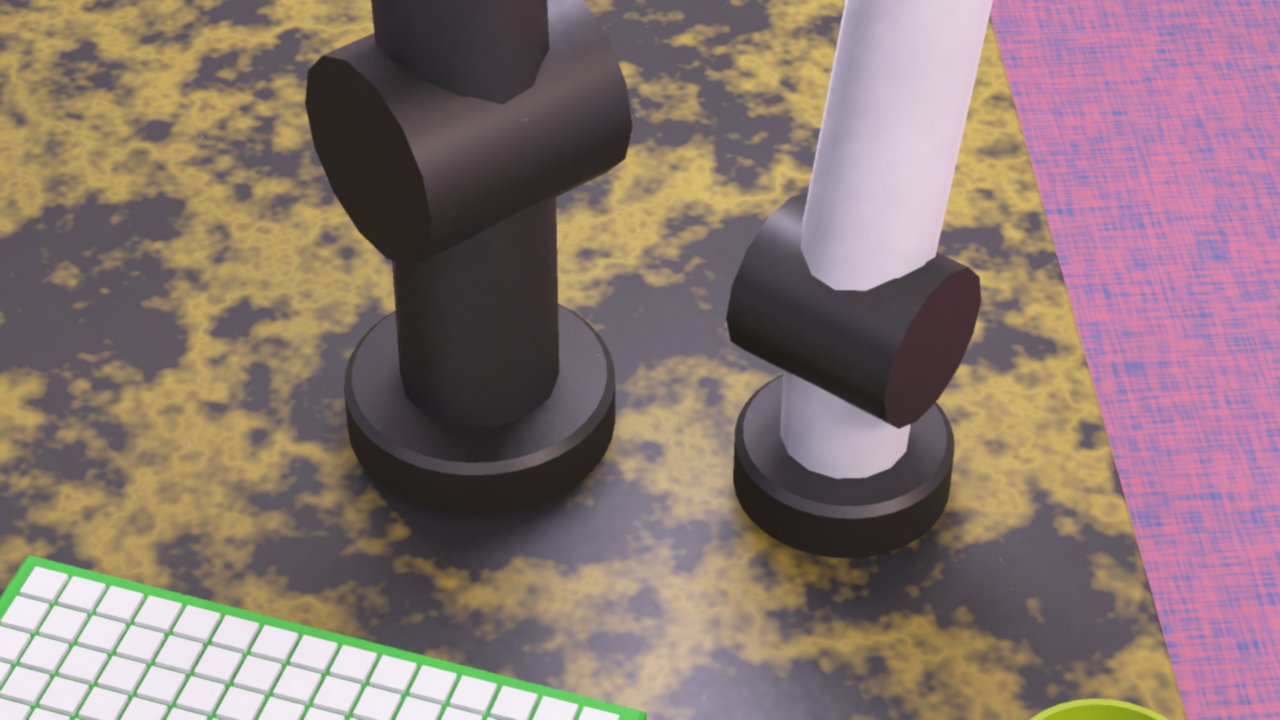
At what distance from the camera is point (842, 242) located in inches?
50.69

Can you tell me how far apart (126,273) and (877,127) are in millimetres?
459

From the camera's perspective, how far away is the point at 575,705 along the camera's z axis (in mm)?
1292

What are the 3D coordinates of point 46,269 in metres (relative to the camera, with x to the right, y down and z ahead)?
(-0.308, -0.047, 1.526)

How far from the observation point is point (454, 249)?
131.6 cm

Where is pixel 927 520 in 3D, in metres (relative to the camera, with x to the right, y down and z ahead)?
(0.135, 0.075, 1.382)

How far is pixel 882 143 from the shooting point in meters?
1.257

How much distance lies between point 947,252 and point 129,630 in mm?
480

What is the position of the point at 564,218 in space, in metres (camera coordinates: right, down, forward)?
(-0.040, -0.075, 1.557)

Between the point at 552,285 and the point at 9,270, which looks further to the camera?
the point at 9,270

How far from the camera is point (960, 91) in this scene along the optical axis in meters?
1.252

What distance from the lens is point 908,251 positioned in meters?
1.289

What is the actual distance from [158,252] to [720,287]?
29.4cm

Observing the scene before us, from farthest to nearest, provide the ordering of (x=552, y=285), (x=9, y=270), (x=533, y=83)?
(x=9, y=270) > (x=552, y=285) > (x=533, y=83)

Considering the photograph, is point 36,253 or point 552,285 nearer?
point 552,285

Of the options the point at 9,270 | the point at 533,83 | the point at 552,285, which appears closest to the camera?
the point at 533,83

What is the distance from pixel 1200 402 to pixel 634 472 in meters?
1.026

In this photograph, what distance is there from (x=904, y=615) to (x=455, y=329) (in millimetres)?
245

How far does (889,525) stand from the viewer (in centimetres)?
136.5

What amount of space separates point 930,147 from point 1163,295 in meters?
1.215

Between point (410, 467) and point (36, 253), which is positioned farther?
point (36, 253)

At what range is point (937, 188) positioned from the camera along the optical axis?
4.192ft

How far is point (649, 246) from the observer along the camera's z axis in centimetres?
154.1
